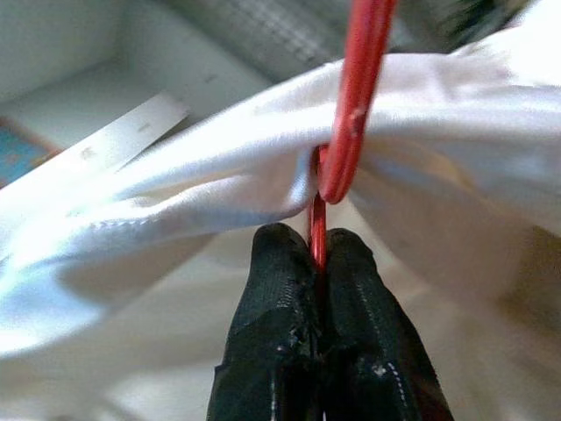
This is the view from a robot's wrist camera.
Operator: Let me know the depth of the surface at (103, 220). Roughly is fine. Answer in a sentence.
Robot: From where the picture was taken, the surface at (103, 220) is about 8cm away.
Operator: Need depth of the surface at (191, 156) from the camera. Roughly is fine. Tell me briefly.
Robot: The depth at the surface at (191, 156) is 8cm.
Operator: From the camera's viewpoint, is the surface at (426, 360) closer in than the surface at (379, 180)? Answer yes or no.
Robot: Yes.
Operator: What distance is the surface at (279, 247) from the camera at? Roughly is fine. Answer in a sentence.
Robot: In this image, the depth of the surface at (279, 247) is roughly 8cm.
